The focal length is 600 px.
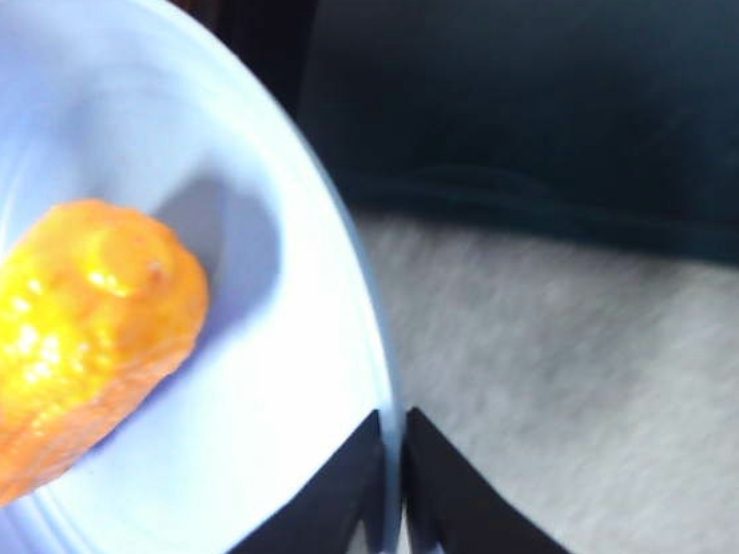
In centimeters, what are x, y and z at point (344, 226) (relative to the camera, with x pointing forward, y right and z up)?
(9.9, -0.4, 0.8)

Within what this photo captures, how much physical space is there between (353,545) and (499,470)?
142mm

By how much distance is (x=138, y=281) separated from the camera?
0.432ft

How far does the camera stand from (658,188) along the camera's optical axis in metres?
0.18

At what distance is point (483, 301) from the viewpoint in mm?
211

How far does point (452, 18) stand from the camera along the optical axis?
21.7 cm

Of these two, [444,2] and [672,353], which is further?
[444,2]

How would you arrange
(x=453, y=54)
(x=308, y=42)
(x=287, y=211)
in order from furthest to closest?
(x=308, y=42) > (x=453, y=54) > (x=287, y=211)

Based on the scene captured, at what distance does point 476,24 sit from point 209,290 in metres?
0.14

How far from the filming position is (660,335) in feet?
0.59

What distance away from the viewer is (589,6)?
7.47 inches

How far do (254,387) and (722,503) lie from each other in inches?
5.42

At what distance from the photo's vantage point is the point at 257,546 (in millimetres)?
73

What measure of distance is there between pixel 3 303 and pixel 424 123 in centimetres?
14.7

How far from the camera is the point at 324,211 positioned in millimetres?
102

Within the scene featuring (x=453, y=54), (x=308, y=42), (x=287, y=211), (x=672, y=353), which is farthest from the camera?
(x=308, y=42)

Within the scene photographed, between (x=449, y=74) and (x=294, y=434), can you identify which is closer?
(x=294, y=434)

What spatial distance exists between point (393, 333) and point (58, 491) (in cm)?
11.9

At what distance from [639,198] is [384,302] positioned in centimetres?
9.9

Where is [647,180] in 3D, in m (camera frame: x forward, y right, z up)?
(0.180, 0.084, 0.029)

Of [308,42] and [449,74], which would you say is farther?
[308,42]

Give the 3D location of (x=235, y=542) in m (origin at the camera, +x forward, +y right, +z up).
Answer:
(0.153, -0.034, -0.067)

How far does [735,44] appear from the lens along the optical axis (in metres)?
0.17
